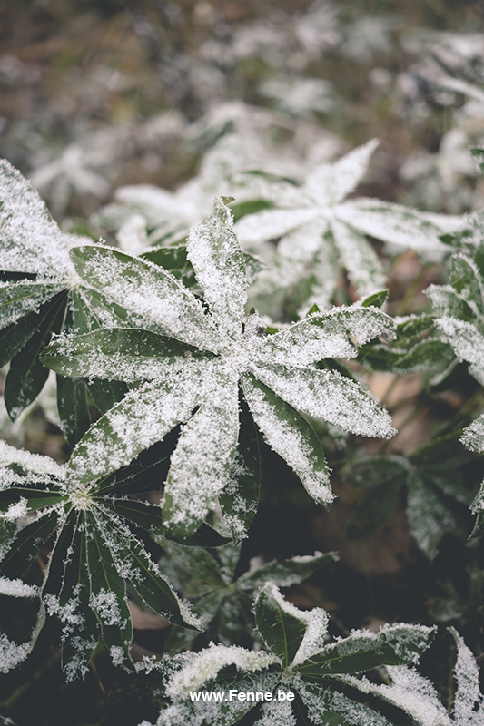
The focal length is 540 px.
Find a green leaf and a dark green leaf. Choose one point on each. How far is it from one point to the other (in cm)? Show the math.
Green leaf: at (118, 355), depth: about 16.8 cm
Dark green leaf: at (84, 616), depth: about 18.2 cm
Difference across the image: about 8.9 cm
Depth difference = 18.2 - 16.8 = 1.4 cm
Distance = sqrt(difference across the image^2 + depth difference^2) = sqrt(8.9^2 + 1.4^2) = 9.0 cm
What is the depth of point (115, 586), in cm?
18.1
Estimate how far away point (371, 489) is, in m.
0.266
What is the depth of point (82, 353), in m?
0.167
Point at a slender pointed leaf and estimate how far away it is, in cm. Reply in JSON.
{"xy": [147, 294], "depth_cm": 16.7}
